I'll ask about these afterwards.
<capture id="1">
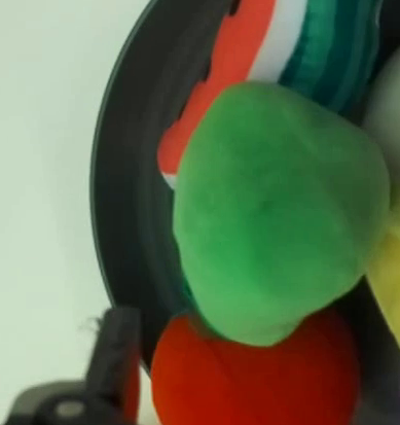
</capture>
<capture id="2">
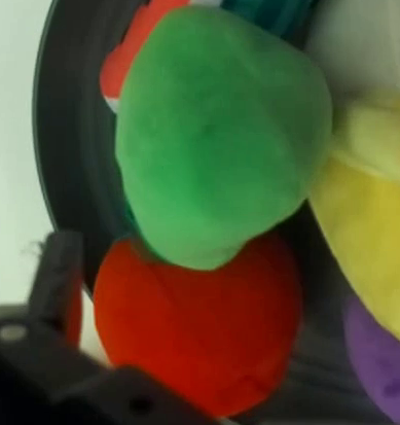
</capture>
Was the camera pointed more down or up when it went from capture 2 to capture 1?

up

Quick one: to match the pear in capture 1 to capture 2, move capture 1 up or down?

up

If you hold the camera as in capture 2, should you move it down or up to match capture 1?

up

